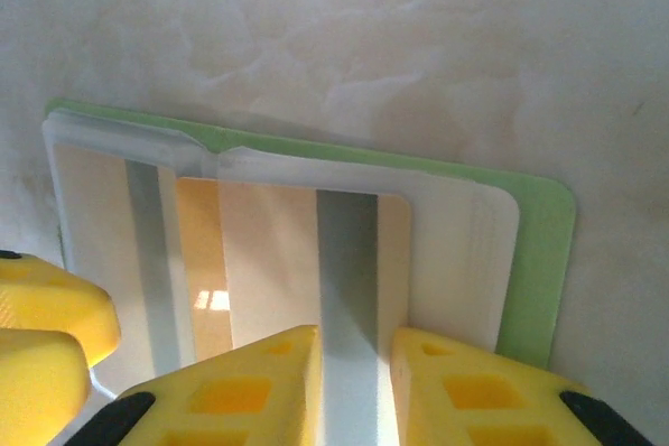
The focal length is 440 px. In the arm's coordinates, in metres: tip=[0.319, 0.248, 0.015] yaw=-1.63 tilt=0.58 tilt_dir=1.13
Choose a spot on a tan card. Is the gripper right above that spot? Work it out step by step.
Tan card: pixel (280, 256)
Spot straight below the gripper: (366, 343)
Offset right in the picture ≈ -0.020 m
Offset up in the picture ≈ 0.017 m
Picture right, in the arm's axes = (cos(yaw), sin(yaw)) = (cos(-1.63), sin(-1.63)) = (-0.059, -0.998)
Picture up, in the arm's axes = (-sin(yaw), cos(yaw)) = (0.998, -0.059)
Move = offset right × picture right + offset up × picture up = -0.020 × (-0.059, -0.998) + 0.017 × (0.998, -0.059) = (0.018, 0.019) m
Target = tip + move = (0.319, 0.248) + (0.018, 0.019) = (0.337, 0.267) m
Length of the move = √(0.018² + 0.019²) = 0.026 m
Lined up (within 0.02 m)? 0.026 ≥ 0.02, so no
